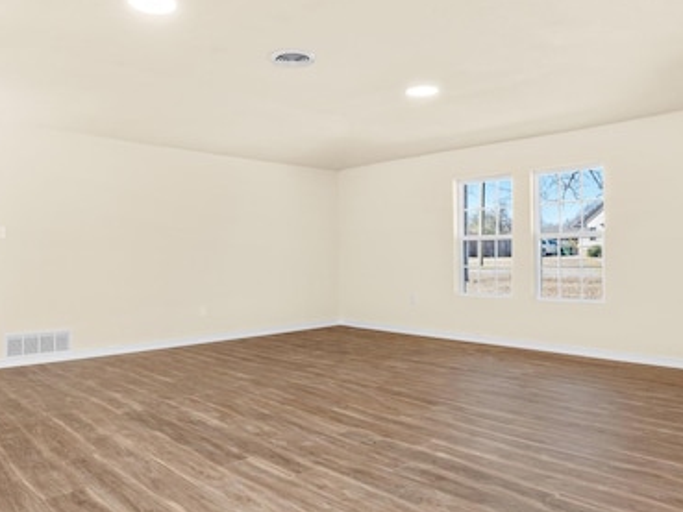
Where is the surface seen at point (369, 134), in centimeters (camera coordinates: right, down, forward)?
(27, -128, 598)

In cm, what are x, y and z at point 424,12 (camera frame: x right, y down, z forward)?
(42, -128, 301)

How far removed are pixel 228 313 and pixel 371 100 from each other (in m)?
3.50

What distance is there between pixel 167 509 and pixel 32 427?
5.10 ft

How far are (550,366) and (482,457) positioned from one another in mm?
2691

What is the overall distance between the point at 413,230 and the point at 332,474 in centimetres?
511

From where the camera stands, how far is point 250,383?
15.1ft

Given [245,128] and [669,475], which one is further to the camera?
[245,128]

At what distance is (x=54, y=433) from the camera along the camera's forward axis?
3.23 metres

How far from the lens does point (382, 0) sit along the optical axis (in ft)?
9.40

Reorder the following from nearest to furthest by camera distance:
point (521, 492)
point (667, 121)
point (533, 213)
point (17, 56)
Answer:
point (521, 492)
point (17, 56)
point (667, 121)
point (533, 213)

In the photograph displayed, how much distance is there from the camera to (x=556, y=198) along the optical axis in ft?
20.8

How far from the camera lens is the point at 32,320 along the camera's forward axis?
5.24 metres

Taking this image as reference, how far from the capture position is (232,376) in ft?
16.1

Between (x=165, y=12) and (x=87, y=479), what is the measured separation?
236 centimetres

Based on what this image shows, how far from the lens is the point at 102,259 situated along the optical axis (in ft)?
18.9

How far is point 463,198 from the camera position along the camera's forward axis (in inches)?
283

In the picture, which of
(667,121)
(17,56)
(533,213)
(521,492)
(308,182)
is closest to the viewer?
(521,492)

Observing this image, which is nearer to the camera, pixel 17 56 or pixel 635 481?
pixel 635 481

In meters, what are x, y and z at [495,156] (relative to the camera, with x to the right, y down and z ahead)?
(1.76, -1.16, 6.72)

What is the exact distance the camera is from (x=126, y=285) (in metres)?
5.96

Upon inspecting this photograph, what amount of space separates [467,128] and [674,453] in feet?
11.9

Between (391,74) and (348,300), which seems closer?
(391,74)
